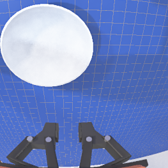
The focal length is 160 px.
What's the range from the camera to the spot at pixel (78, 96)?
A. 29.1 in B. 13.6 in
B
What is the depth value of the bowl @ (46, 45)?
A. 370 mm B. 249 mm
B
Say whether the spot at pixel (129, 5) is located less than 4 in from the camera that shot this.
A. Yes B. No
B
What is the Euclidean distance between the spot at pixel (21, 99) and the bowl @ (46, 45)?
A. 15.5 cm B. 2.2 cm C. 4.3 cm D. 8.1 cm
A
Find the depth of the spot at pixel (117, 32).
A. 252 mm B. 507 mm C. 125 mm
A
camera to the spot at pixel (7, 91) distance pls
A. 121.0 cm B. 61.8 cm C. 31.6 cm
C
